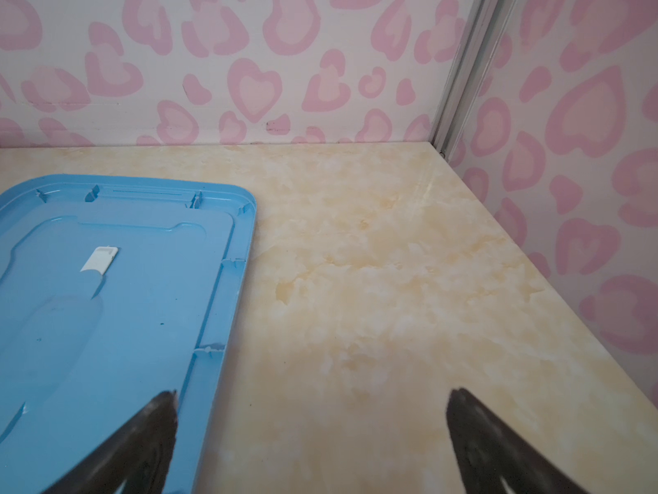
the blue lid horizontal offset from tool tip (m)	left by 0.169
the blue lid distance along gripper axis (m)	0.076
